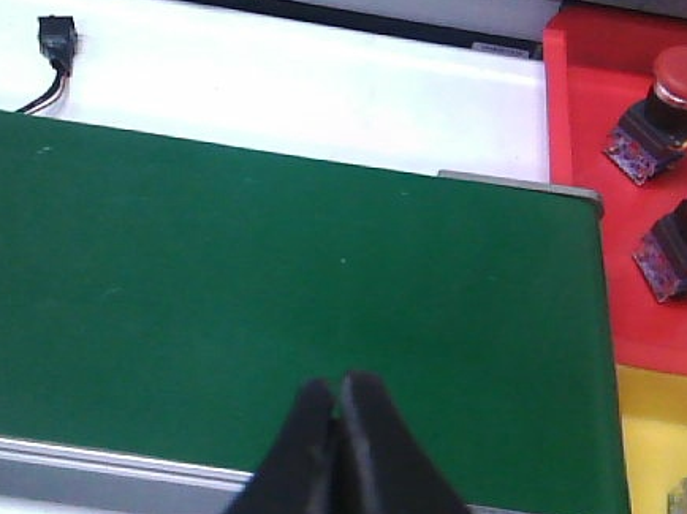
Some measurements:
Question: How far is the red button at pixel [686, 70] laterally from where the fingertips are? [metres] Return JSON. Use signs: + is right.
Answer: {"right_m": 0.177}

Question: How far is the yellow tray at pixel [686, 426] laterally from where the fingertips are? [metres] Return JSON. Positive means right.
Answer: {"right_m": 0.162}

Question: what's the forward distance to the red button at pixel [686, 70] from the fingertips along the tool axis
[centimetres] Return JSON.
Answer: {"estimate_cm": 31.5}

